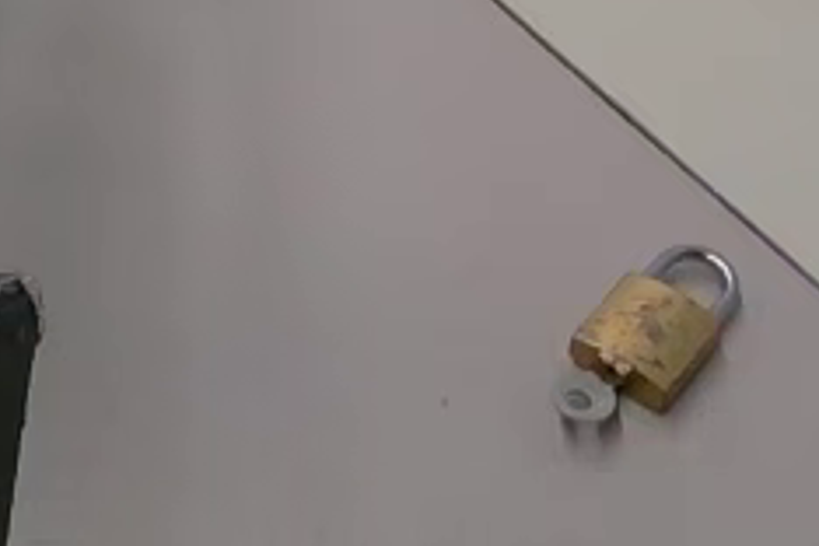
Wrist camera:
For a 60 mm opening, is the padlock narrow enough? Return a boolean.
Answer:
true
